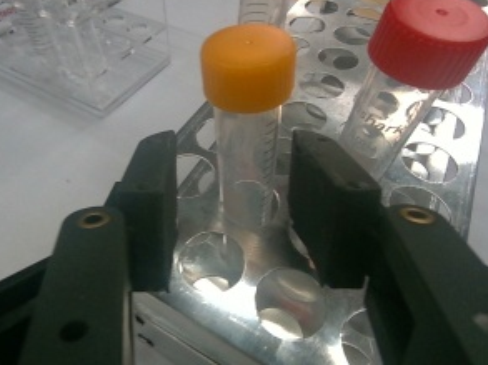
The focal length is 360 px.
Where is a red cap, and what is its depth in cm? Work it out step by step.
Pixel: (432, 35)
Endpoints: (382, 15), (474, 61)
Apparent size = √((474 - 382)² + (61 - 15)²) = 103 px
Real size ≈ 2.0 cm
Distance from the camera = focal length · real size / apparent size = 360 · 2.0 / 103 = 7.0 cm
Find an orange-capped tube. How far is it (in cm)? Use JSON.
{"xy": [248, 52], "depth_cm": 6.4}
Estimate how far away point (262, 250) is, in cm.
10.5
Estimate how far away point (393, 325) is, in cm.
6.4
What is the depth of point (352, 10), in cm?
19.9
